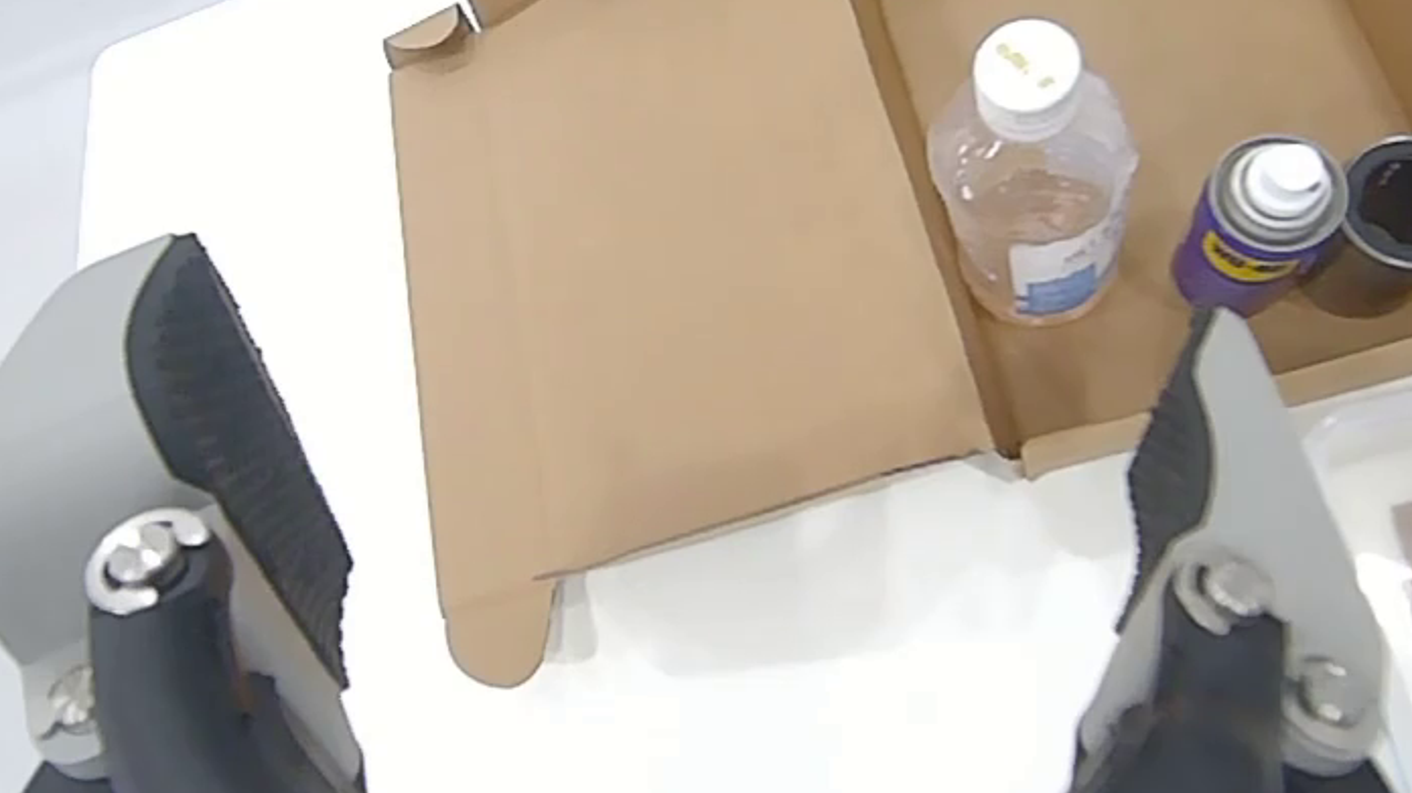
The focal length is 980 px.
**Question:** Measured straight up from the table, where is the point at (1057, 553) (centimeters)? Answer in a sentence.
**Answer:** It's 0.0 cm up.

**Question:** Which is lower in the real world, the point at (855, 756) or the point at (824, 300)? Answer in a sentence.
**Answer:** It's the point at (855, 756).

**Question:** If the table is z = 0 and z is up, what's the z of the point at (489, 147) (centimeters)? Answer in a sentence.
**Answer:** It's 1.8 cm up.

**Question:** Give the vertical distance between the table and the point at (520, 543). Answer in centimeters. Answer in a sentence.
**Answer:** It's 2.2 cm up.

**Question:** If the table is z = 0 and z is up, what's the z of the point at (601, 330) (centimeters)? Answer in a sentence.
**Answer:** Its height is 3.0 cm.

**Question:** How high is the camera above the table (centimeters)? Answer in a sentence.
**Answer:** It's 44.2 cm up.

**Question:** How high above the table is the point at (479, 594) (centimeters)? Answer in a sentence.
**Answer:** It's 2.1 cm up.

